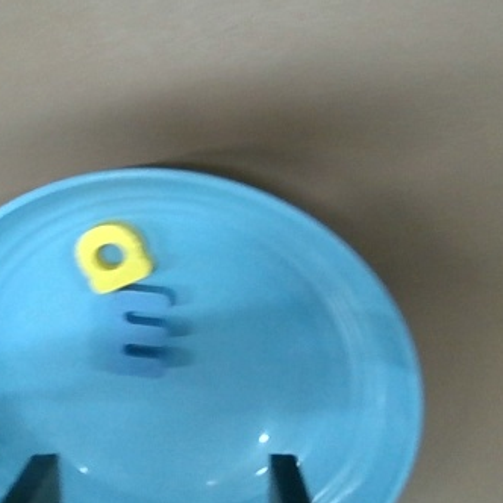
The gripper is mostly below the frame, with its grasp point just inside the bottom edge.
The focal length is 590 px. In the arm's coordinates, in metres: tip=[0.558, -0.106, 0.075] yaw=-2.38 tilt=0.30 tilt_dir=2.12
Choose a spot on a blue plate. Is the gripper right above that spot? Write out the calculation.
Blue plate: pixel (278, 349)
Spot straight below the gripper: (185, 347)
Error right in the image ≈ 0.037 m
Error up in the image ≈ -0.001 m
Image right, in the arm's axes = (cos(yaw), sin(yaw)) = (cos(-2.38), sin(-2.38)) = (-0.724, -0.690)
Image up, in the arm's axes = (-sin(yaw), cos(yaw)) = (0.690, -0.724)
Move = error right × image right + error up × image up = 0.037 × (-0.724, -0.690) + (-0.001) × (0.690, -0.724) = (-0.027, -0.025) m
Goal = tip + move = (0.558, -0.106) + (-0.027, -0.025) = (0.531, -0.131) m
Length of the move = √((-0.027)² + (-0.025)²) = 0.037 m
Lined up (within 0.02 m)? 0.037 ≥ 0.02, so no
